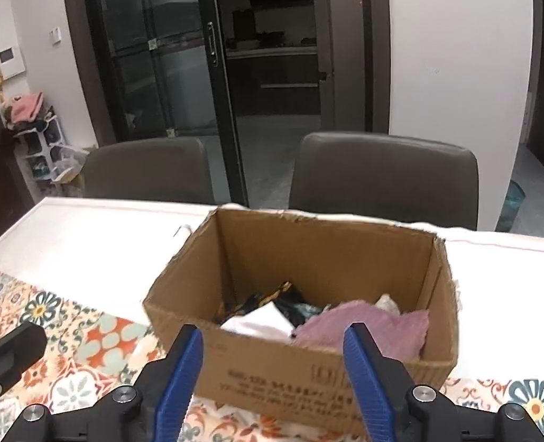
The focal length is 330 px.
**Camera distance of the surface at x=72, y=91 in centimeters?**
151.1 centimeters.

**How far into the scene is the surface at x=400, y=18, counting from the camera in centimeters?**
96.7 centimeters.

**What's the range from the camera to the surface at x=44, y=392 in centimeters?**
30.8 centimeters.

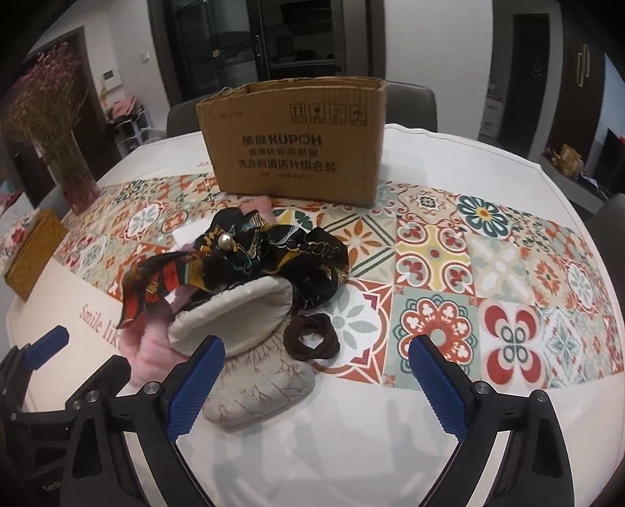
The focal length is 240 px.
**Camera distance of the surface at x=206, y=348 in centimeters?**
9.7 centimeters.

**How far into the scene is the surface at x=207, y=360, counting from the camera in centimeters?**
9.4 centimeters.

**What's the range from the camera to the surface at x=357, y=287 in centimeters?**
22.7 centimeters.

